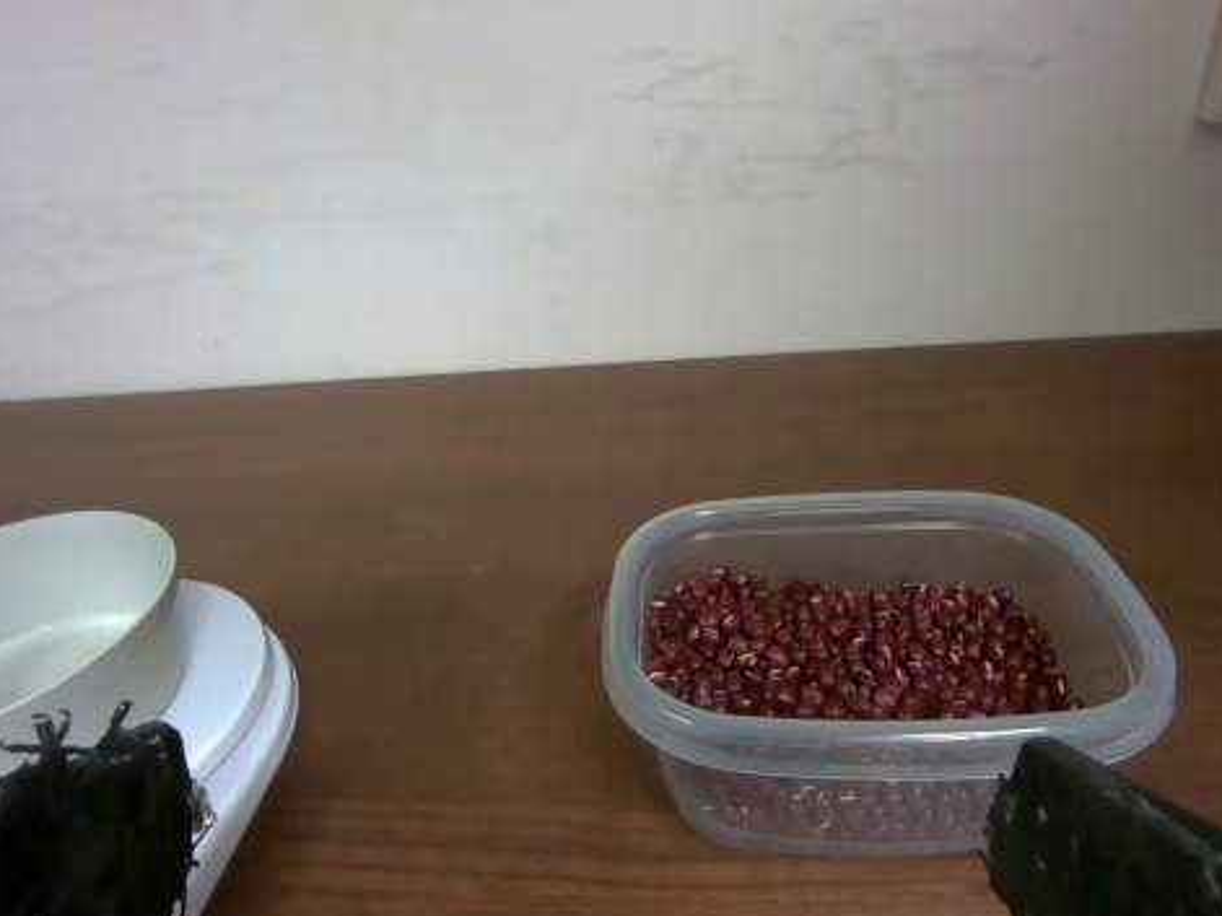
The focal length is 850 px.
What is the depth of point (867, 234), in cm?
57.1
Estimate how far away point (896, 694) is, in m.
0.262
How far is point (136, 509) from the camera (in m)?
0.501
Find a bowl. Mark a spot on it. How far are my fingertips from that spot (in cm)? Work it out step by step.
Where the fingertips would meet: pixel (603, 775), depth ≈ 9.5 cm
Bowl: pixel (787, 787), depth ≈ 23.9 cm
Ahead = object depth - fingertip depth = 23.9 - 9.5 = 14.4 cm
Right of the fingertips ≈ 5.2 cm
Down from the fingertips ≈ 5.7 cm
Total distance = √(ahead² + right² + down²) = √(14.4² + 5.2² + 5.7²) = 16.3 cm
